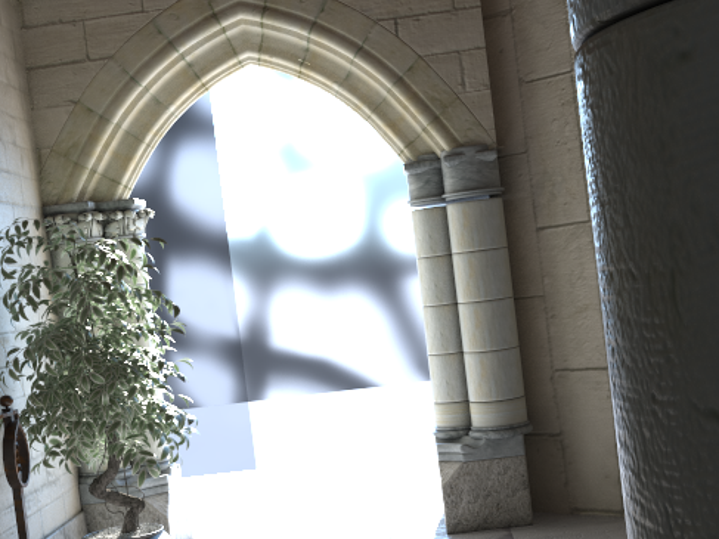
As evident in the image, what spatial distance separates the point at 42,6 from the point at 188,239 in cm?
216

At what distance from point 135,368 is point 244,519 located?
2445mm

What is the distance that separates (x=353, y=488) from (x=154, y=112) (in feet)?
8.79

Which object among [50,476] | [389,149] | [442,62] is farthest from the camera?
[389,149]

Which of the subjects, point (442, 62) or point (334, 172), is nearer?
point (442, 62)

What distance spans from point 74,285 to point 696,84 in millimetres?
4694

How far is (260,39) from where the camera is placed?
6.24 meters

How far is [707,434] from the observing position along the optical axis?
17.3 inches

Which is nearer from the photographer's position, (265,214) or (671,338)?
(671,338)

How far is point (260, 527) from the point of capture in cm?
675

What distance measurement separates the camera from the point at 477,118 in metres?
6.05

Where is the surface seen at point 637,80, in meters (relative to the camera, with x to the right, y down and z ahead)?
(0.10, -0.06, 0.45)

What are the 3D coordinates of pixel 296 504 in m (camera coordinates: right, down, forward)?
(-0.36, 1.34, 7.37)

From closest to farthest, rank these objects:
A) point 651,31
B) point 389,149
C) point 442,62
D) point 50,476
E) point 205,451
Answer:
point 651,31 < point 50,476 < point 442,62 < point 389,149 < point 205,451

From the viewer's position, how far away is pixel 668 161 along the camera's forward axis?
444 mm

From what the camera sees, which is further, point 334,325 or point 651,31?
point 334,325

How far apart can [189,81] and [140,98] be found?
0.25 m

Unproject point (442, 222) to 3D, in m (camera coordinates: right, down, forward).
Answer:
(0.39, -0.22, 6.18)

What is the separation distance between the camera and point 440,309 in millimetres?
6184

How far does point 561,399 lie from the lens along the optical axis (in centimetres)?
615

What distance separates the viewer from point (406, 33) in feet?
19.9

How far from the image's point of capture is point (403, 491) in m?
7.39

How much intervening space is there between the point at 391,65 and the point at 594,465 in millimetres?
2067
